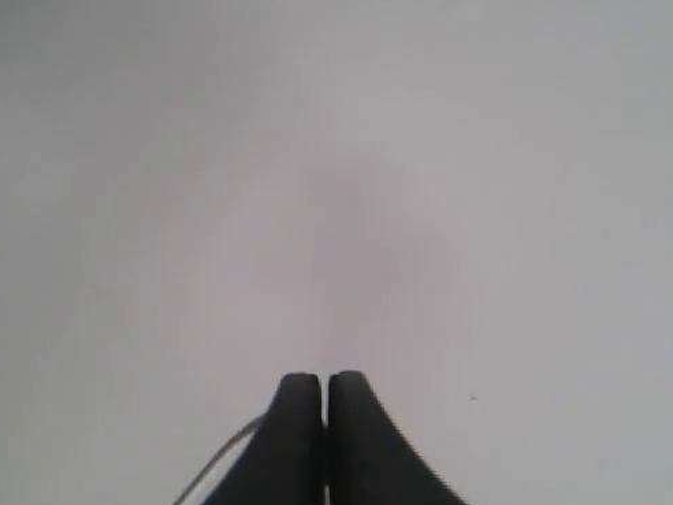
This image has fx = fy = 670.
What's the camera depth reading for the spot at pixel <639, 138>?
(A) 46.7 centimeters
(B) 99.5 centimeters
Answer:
A
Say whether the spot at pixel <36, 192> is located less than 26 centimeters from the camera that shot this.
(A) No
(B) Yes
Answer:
A
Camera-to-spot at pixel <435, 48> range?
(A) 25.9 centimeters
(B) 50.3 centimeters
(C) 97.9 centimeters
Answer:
B
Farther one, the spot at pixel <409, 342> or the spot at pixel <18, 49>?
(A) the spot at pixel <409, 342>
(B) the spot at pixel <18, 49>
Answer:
B
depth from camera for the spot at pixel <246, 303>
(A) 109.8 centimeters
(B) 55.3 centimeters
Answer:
B
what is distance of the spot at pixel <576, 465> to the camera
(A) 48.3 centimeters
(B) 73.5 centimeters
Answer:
A
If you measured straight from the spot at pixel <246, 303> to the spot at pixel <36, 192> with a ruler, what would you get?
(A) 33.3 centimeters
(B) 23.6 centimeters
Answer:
B
